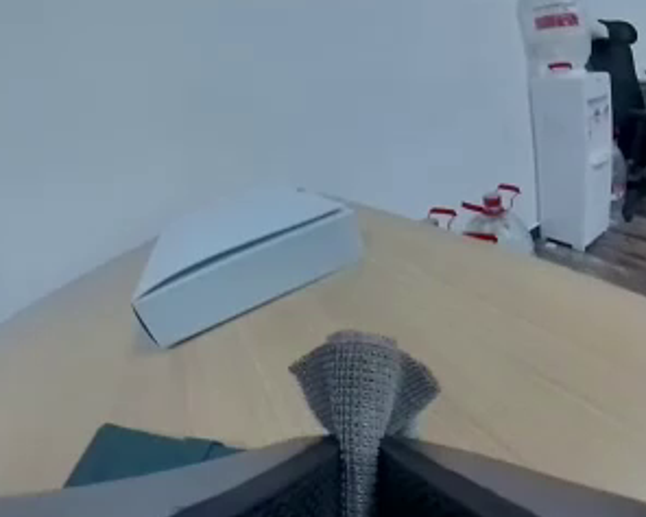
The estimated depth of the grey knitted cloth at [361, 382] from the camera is 11 cm.
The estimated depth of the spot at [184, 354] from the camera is 32 cm.
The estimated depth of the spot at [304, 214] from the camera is 36 cm.
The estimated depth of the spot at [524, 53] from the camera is 123 cm.
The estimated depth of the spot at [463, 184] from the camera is 129 cm.
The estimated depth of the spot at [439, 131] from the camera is 118 cm.
